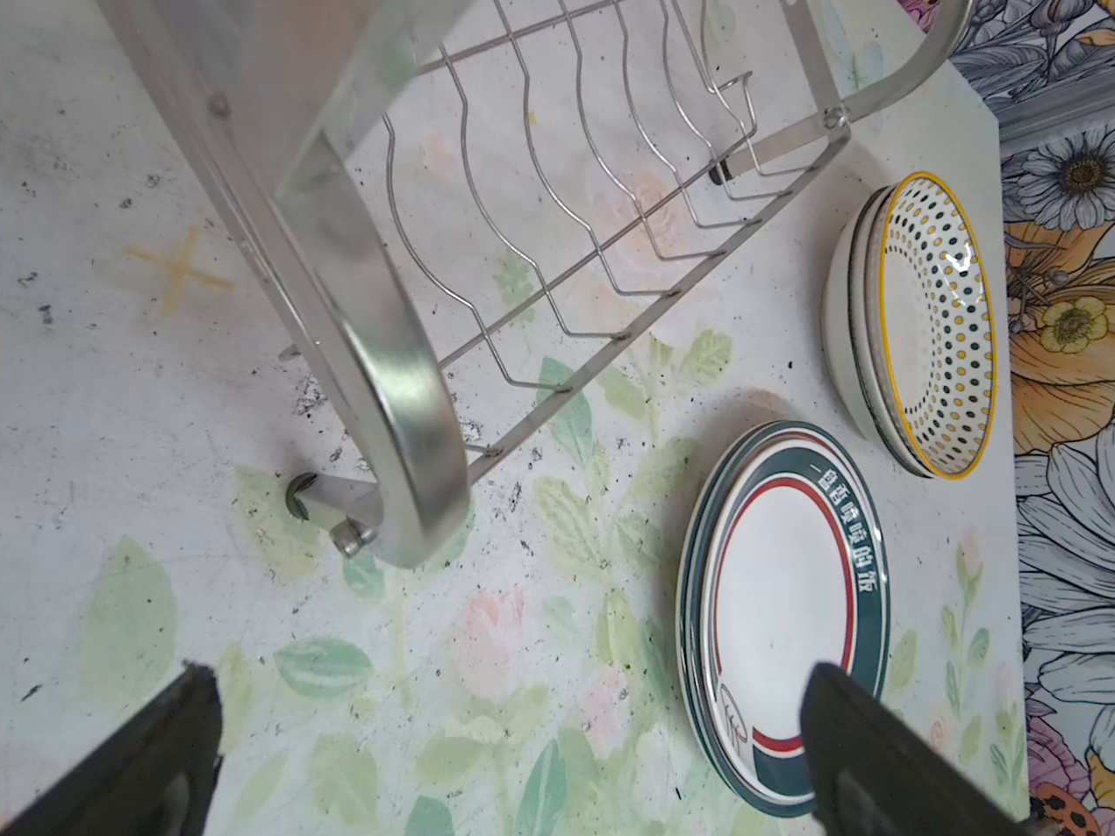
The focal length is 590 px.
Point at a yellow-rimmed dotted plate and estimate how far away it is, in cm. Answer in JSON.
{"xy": [931, 296], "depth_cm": 48.0}
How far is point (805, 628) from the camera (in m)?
0.36
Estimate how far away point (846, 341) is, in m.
0.38
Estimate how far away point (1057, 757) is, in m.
0.61
